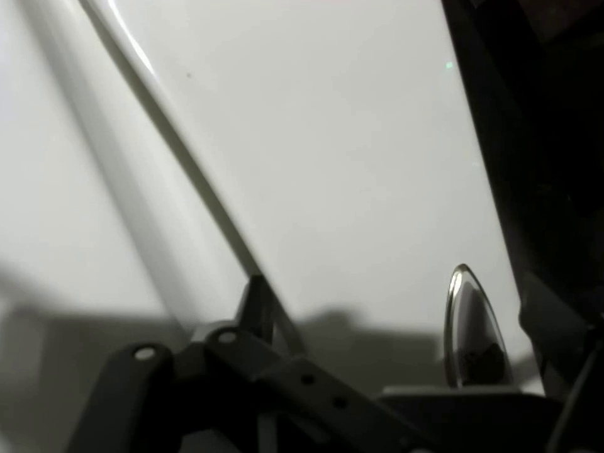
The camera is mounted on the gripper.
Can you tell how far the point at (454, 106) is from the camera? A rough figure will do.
17 cm
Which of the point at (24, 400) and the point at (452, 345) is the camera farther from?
The point at (452, 345)
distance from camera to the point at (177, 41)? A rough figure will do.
13 cm
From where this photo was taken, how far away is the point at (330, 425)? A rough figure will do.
8 cm
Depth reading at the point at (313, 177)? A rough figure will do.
15 cm
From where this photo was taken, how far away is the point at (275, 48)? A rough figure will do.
15 cm
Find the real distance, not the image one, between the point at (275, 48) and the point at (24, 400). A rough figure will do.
12 cm
